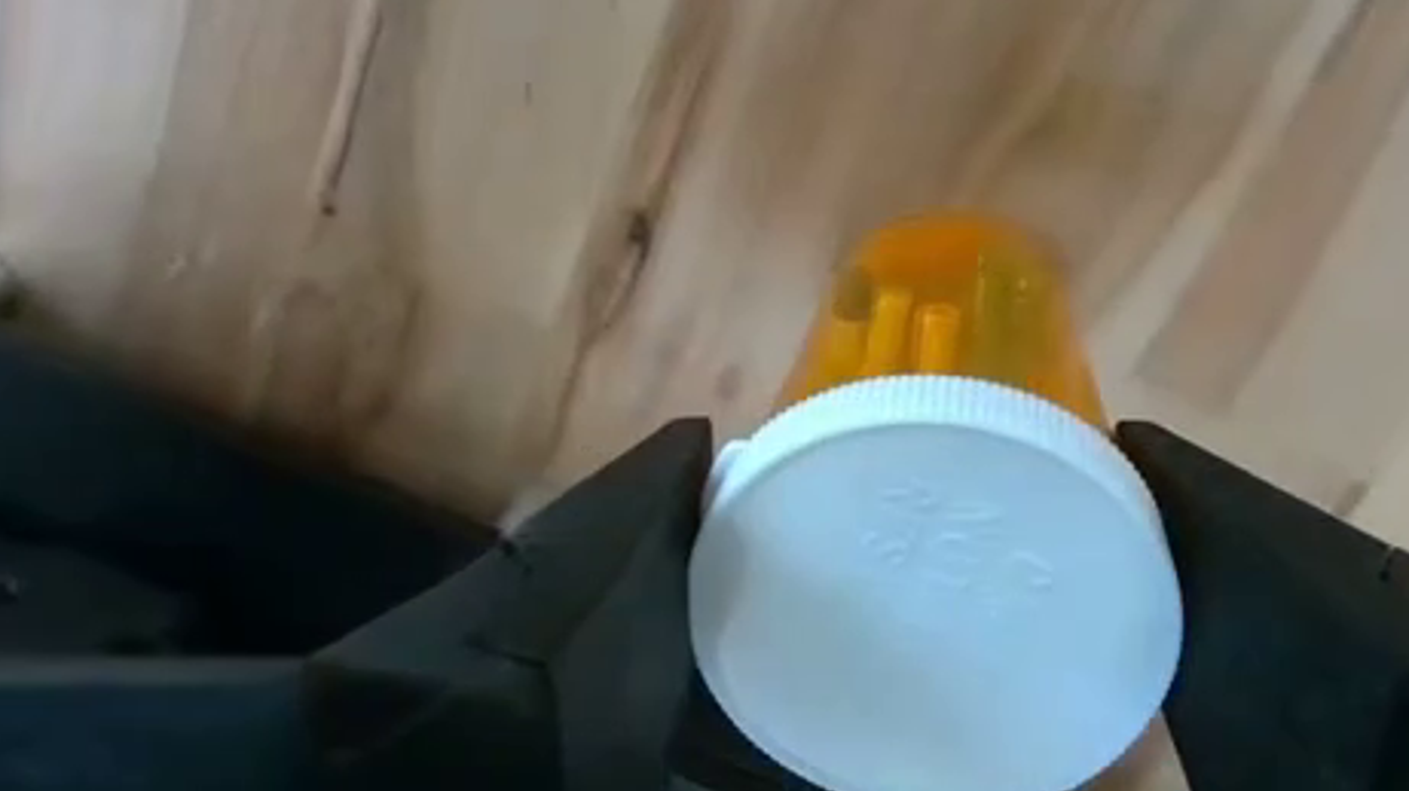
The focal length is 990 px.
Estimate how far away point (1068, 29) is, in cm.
14.8
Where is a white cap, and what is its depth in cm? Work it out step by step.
Position in the image: (936, 612)
Endpoints: (692, 595), (1178, 595)
Span in the image = 1178 - 692 = 486 px
Actual span ≈ 4.2 cm
Depth = focal length × actual span / span in the image = 990 × 4.2 / 486 = 8.6 cm
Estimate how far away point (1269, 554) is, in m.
0.074
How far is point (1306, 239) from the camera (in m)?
0.157
